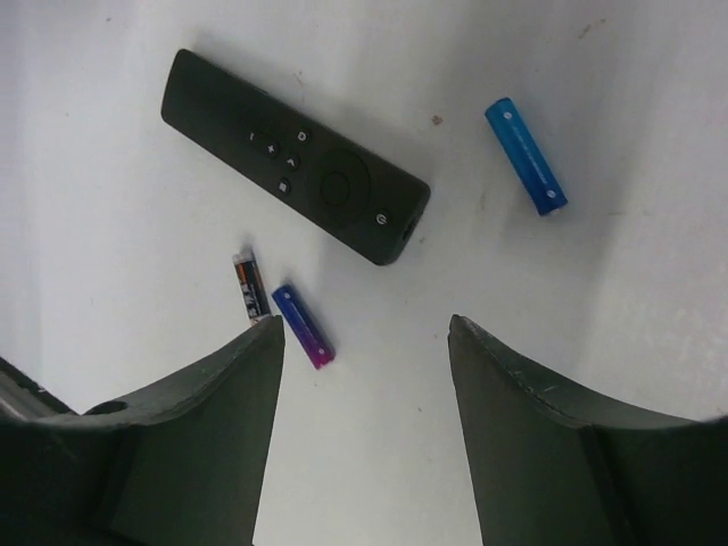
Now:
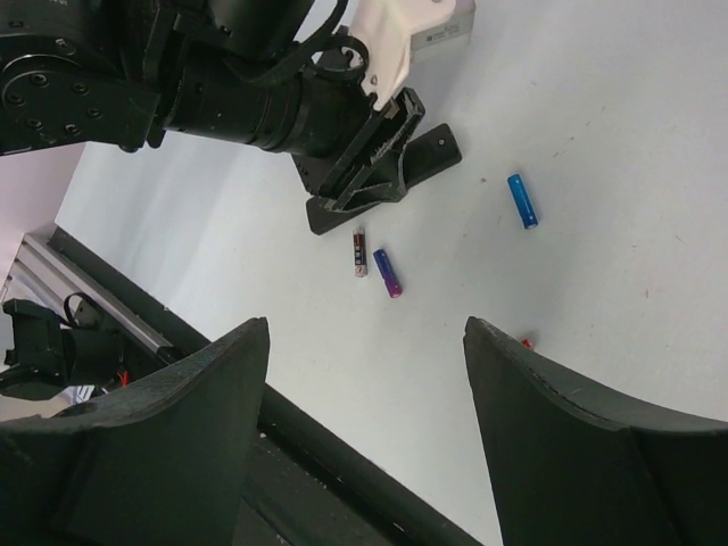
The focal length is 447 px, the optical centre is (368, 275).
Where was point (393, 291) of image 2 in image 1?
[317, 359]
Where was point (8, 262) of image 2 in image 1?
out of view
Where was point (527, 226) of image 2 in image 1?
[545, 212]
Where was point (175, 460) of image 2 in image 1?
on the gripper
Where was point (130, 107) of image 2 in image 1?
moved
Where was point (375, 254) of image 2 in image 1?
[276, 295]
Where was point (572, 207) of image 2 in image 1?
[641, 153]
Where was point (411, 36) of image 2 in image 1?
out of view
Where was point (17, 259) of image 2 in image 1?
out of view
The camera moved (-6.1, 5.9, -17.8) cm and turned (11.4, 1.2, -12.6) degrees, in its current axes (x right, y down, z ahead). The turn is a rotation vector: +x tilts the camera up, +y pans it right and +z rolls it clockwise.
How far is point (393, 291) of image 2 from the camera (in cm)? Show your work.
Match in image 1: (317, 359)
Lens distortion: small
Without the rotation = (317, 359) rotated by (-11.4, -1.2, 12.6) degrees = (276, 440)
Shift in y = 440 - 291 = 149 px
Pixels from centre = 440 - 275 = 165 px
Depth = (focal length * move down - pixels from centre * move ahead) / shift = (447 * 5.9 - 165 * (-17.8)) / 149 = (2637.3 - (-2937)) / 149 = 5574.3 / 149 = 37.4 cm
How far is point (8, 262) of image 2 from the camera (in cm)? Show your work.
Match in image 1: out of view, so can't triangulate
Estimated depth ~ 66.7 cm
